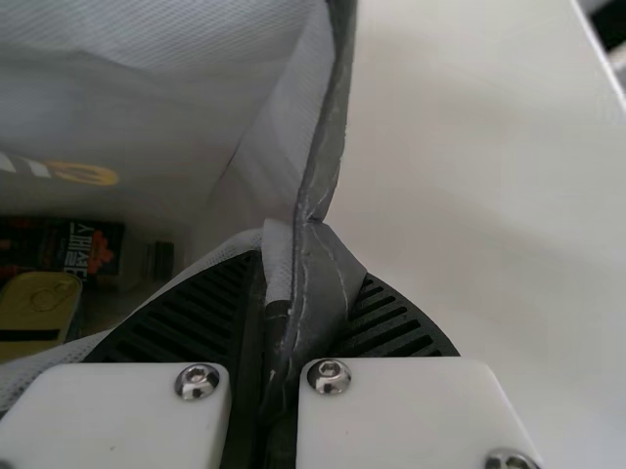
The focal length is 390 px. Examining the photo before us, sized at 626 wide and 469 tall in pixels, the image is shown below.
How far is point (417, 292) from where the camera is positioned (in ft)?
0.874

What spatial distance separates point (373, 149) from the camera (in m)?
0.298

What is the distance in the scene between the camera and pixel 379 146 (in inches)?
11.60

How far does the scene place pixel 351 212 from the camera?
31.2cm
